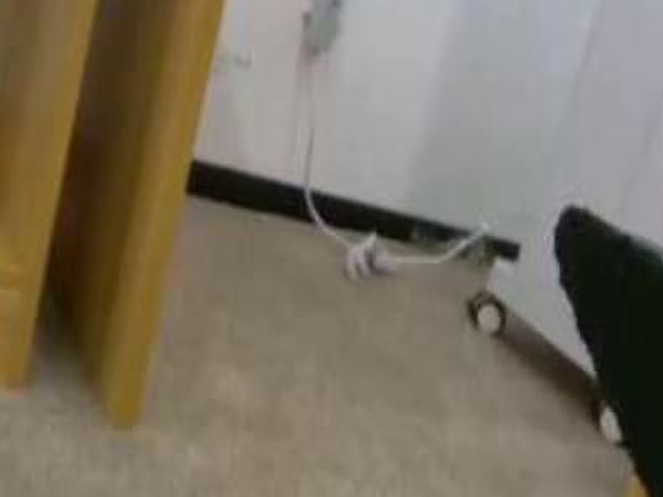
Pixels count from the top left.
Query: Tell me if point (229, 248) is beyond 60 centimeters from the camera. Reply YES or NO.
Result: YES.
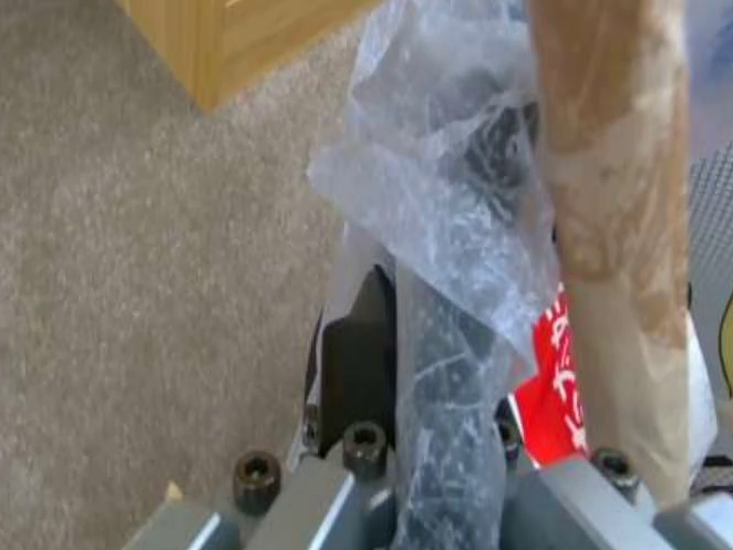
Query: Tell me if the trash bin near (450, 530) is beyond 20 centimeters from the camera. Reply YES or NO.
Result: NO.
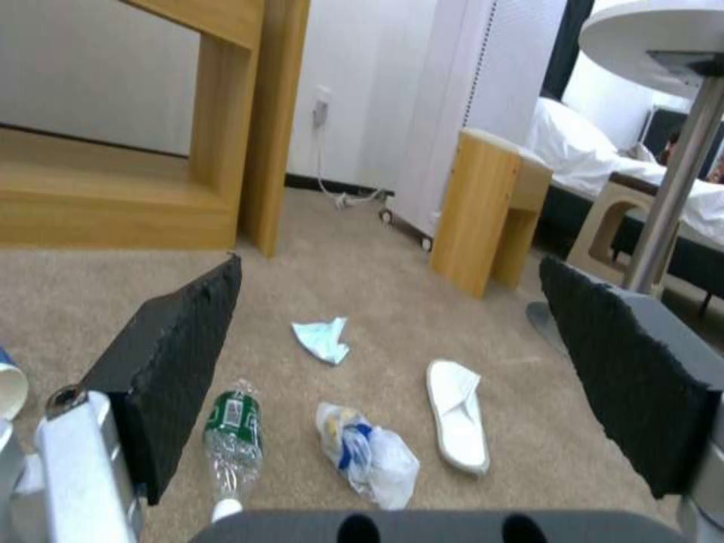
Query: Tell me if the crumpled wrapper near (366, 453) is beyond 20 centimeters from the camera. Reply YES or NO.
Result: YES.
